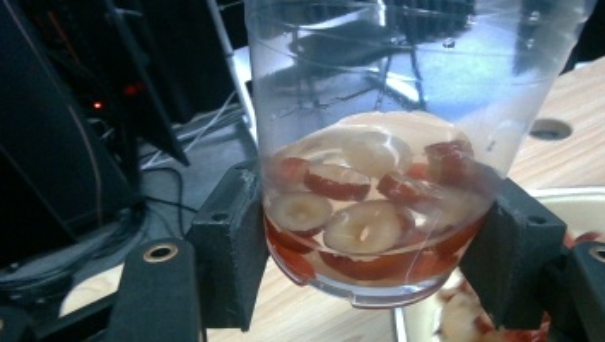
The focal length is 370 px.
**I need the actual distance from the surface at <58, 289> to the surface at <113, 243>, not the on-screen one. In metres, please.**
0.21 meters

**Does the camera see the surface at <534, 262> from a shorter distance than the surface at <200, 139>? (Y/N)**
Y

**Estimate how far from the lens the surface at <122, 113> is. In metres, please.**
1.72 meters

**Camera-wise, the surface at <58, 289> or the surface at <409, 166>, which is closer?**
the surface at <409, 166>

